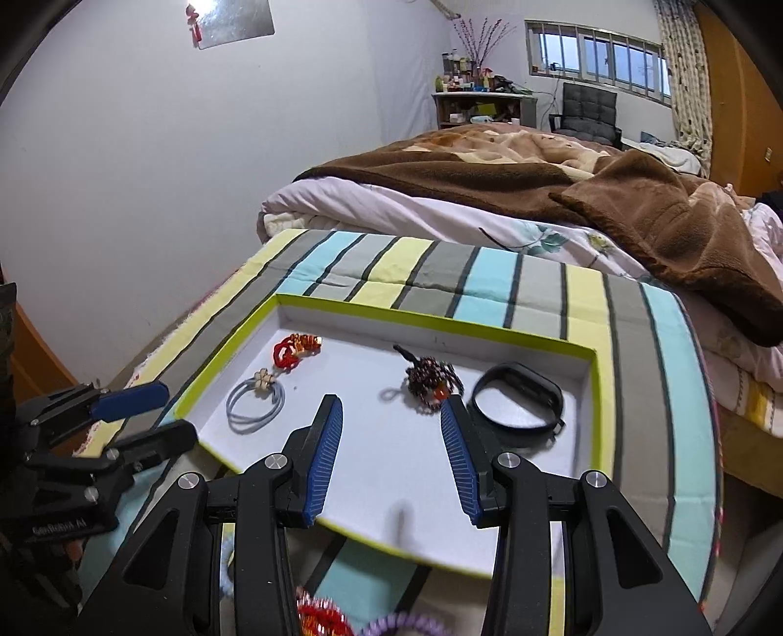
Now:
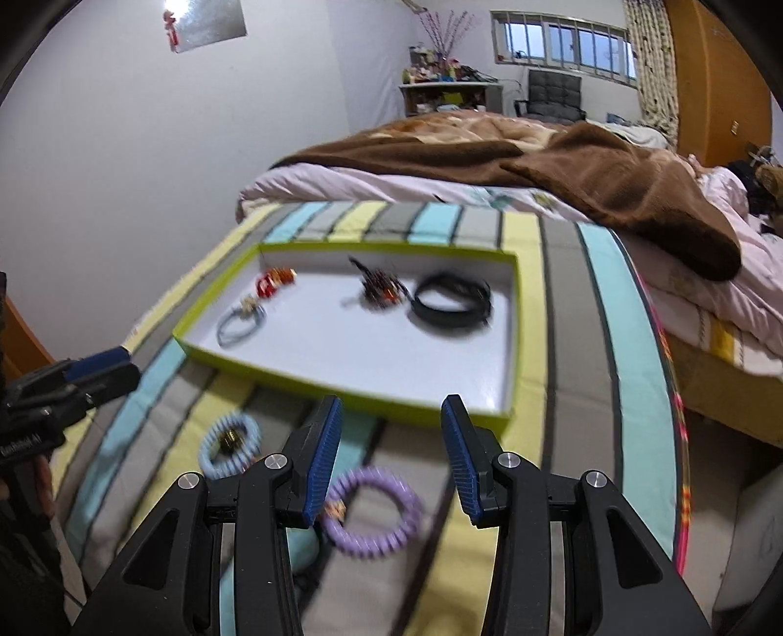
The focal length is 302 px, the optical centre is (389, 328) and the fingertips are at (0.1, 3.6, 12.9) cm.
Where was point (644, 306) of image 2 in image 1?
[709, 407]
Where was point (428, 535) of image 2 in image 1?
out of view
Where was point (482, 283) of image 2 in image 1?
[553, 389]
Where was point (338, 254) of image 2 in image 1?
[375, 323]
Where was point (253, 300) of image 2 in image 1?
[269, 377]
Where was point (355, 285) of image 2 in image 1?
[395, 367]
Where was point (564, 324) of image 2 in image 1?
[632, 435]
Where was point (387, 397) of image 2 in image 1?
[432, 560]
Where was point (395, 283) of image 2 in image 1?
[448, 376]
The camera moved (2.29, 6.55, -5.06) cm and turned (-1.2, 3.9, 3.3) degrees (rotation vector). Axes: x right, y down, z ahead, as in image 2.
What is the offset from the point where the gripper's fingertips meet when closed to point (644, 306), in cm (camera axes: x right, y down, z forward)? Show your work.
Same point in image 1: (709, 407)
Lens distortion: too large to triangulate
Depth by eye ≈ 20.1 cm
Right of the camera ≈ 23.4 cm
Down from the camera ≈ -2.1 cm
Offset = (right, down, depth) - fingertips = (23.4, -2.1, 20.1) - (0.1, 3.6, 12.9) = (23.3, -5.7, 7.2) cm
Would the fingertips close on that exact spot? no
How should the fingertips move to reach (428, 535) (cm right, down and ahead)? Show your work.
Same point in image 1: out of view, so can't triangulate
Depth by eye ≈ 13.0 cm
Right of the camera ≈ 2.1 cm
Down from the camera ≈ 10.8 cm
Offset = (right, down, depth) - fingertips = (2.1, 10.8, 13.0) - (0.1, 3.6, 12.9) = (2.0, 7.2, 0.1) cm
Would the fingertips close on that exact spot? no
